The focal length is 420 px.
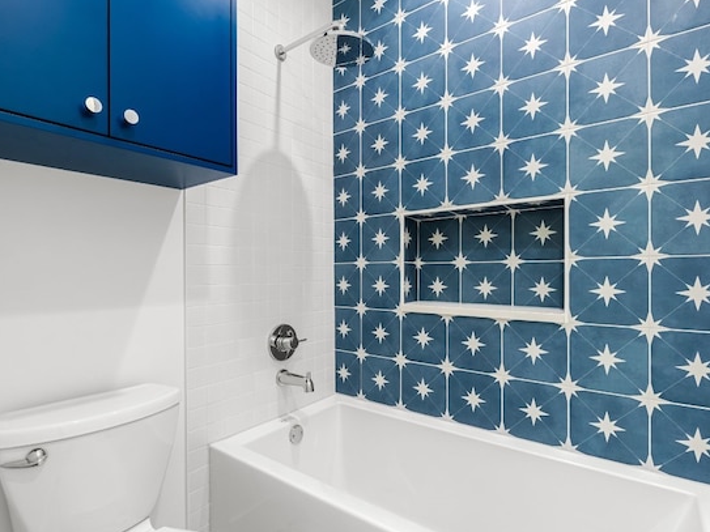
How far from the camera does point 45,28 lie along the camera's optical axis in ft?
2.79

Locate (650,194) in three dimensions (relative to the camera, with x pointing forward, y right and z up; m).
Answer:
(1.33, 0.92, 0.22)

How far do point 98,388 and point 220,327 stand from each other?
0.45m

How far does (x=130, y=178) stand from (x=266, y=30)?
925 millimetres

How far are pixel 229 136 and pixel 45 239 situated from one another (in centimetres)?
58

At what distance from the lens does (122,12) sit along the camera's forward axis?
0.97m

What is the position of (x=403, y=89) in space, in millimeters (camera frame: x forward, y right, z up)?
(1859, 211, 777)

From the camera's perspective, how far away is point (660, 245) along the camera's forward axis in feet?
4.32

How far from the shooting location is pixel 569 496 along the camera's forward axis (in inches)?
55.6

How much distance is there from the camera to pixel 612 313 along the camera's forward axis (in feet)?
4.56

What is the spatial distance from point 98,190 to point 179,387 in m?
0.70

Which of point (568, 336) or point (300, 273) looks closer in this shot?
point (568, 336)

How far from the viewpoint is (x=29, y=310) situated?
1.08 metres

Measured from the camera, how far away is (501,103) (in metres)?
1.60

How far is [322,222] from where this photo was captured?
6.67 feet

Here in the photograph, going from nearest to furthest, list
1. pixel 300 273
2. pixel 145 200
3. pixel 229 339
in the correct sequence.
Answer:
pixel 145 200
pixel 229 339
pixel 300 273

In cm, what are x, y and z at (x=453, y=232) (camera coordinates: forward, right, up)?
(185, 43, 15)

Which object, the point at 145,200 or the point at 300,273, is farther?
the point at 300,273

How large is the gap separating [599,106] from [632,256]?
19.9 inches

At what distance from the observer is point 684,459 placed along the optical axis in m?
1.29

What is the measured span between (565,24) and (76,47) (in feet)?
4.89

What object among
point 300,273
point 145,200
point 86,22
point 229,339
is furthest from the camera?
point 300,273

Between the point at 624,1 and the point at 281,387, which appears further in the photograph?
the point at 281,387
